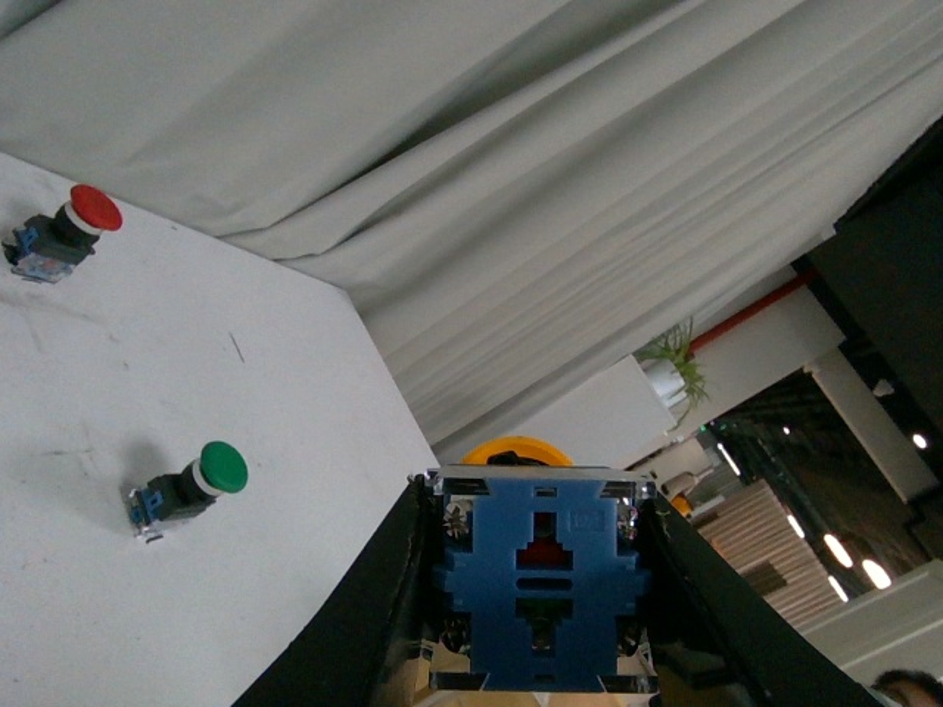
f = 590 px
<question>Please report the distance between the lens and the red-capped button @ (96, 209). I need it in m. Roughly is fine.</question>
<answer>approx. 0.41 metres</answer>
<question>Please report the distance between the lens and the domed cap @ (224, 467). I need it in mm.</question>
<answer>approx. 383 millimetres</answer>
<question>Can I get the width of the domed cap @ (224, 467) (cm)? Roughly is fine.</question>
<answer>approx. 4 centimetres</answer>
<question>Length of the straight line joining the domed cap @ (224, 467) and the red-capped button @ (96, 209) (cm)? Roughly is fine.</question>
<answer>approx. 21 centimetres</answer>
